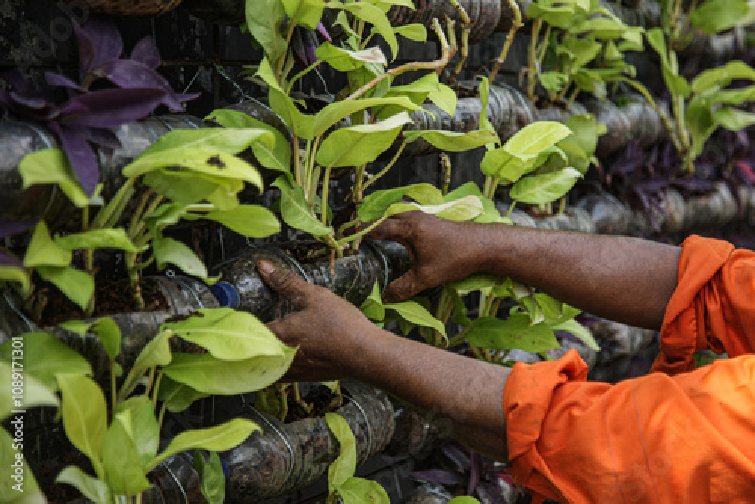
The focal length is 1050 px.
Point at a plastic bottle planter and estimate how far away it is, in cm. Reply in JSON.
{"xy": [316, 272], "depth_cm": 131.8}
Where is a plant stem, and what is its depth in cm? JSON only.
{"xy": [411, 65], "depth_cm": 129.0}
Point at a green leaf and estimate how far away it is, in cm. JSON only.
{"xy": [198, 165], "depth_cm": 103.2}
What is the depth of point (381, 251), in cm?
143.1
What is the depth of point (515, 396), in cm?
120.4
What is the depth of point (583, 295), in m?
1.503
